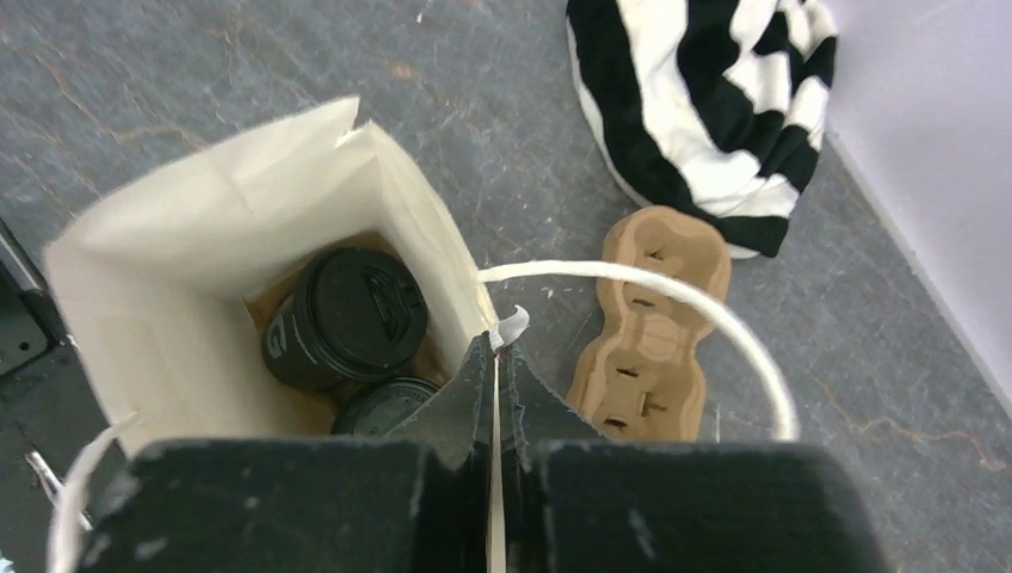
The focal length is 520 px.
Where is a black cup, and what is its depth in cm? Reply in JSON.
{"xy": [346, 331], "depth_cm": 30.8}
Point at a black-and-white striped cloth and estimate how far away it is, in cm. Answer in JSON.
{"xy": [704, 72], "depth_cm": 45.4}
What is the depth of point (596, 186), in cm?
50.1
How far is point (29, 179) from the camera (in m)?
0.399
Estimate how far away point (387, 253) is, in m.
0.346
